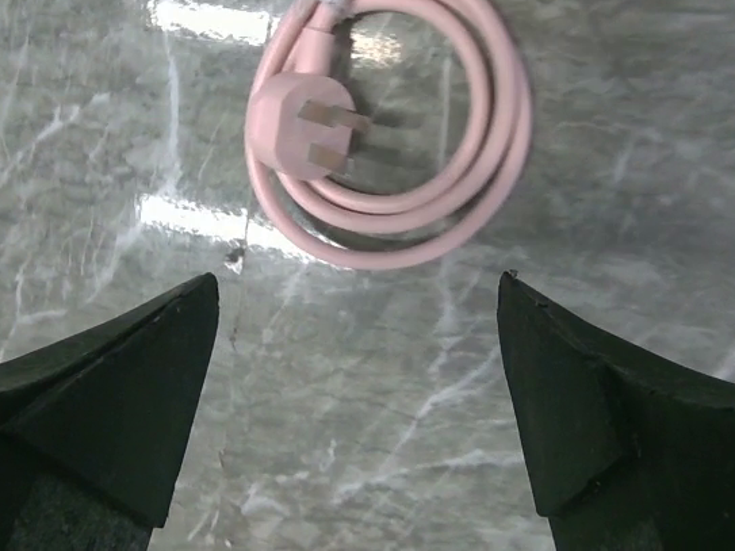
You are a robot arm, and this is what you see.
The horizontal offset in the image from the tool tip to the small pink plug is 0.019 m to the left.
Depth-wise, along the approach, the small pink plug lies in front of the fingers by 0.057 m.
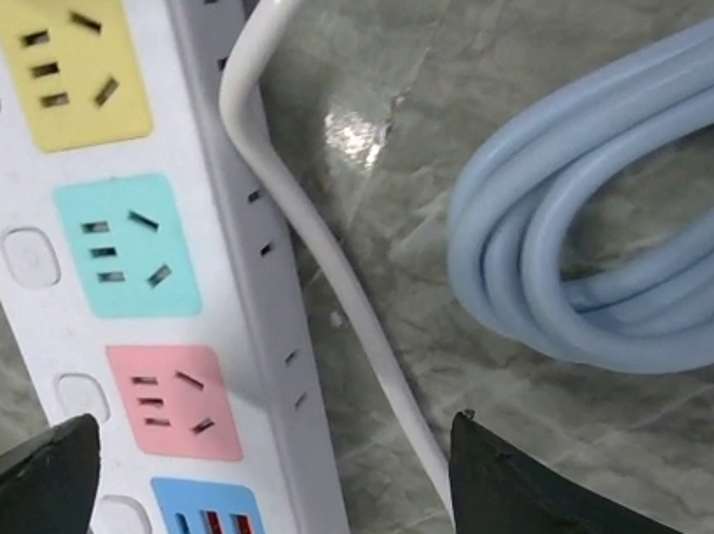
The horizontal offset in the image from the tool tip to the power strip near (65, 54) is 0.043 m to the left.
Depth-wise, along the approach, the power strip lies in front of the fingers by 0.057 m.
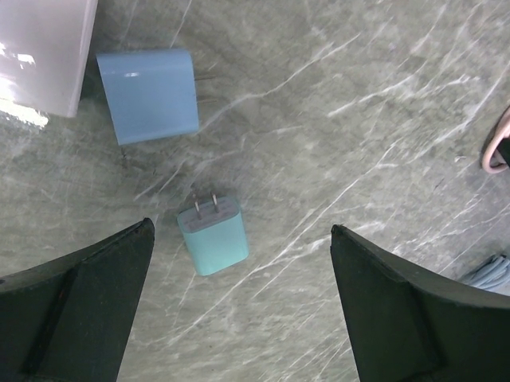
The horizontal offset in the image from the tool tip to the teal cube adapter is 0.022 m to the left.
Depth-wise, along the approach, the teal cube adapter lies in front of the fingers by 0.031 m.
